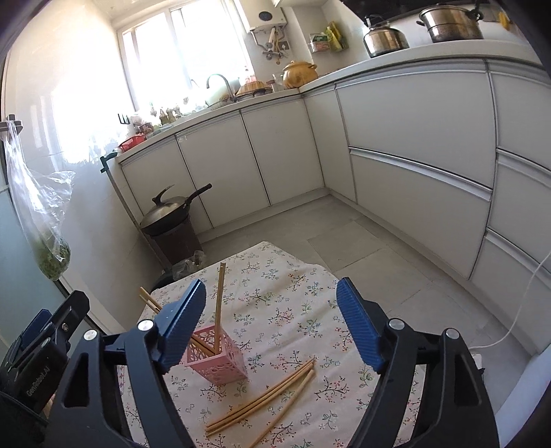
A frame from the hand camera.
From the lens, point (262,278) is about 54 centimetres away.
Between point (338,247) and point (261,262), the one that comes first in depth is point (261,262).
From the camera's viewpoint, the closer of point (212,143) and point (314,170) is point (212,143).
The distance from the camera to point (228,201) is 131 centimetres.
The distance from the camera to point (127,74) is 122 centimetres.
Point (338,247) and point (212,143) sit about 90 centimetres from each other.
